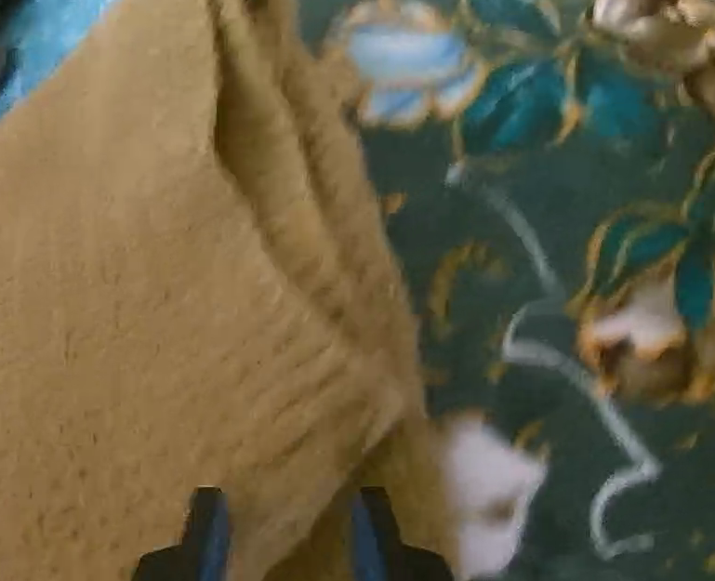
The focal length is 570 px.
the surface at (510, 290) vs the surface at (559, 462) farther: surface at (510, 290)
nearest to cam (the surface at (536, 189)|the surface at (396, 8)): surface at (536, 189)
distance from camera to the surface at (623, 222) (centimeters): 18
